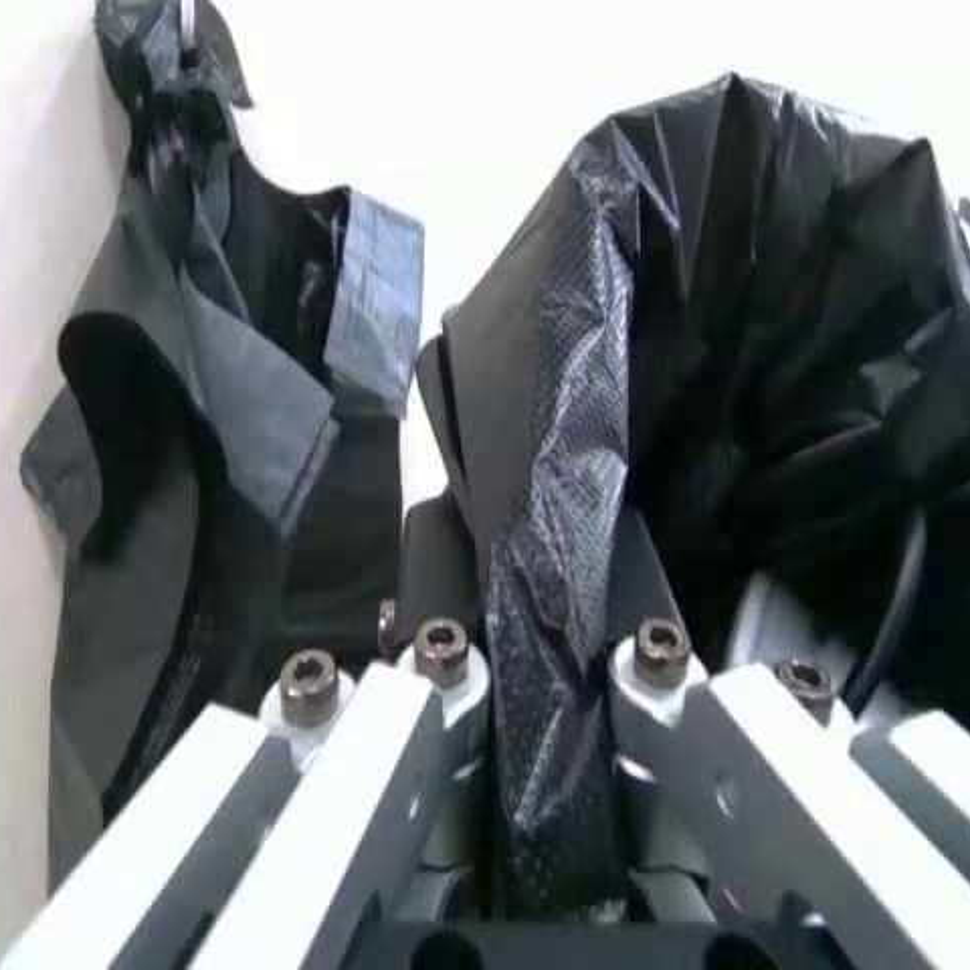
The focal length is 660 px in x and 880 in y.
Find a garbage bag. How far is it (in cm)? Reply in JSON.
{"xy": [213, 455], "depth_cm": 31.9}
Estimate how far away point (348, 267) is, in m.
0.389
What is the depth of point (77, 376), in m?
0.300
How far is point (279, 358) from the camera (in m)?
0.343
